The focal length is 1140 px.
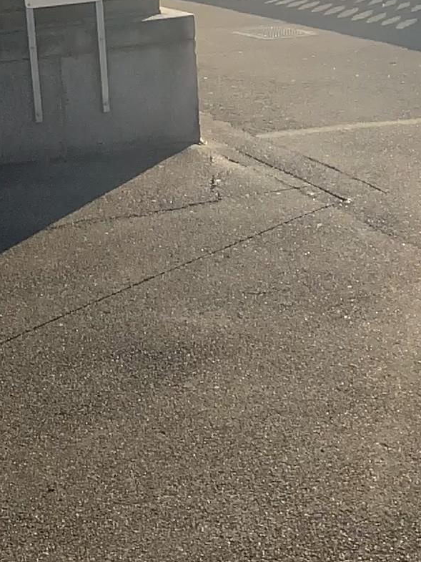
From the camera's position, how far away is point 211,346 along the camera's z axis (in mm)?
3813

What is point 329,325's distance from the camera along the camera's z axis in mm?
3958

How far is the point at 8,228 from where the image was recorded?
498 cm

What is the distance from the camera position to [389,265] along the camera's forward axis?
14.6 feet

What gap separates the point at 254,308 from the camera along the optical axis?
410 cm

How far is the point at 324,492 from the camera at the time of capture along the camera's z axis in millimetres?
2967

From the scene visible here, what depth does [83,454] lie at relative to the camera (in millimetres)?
3162
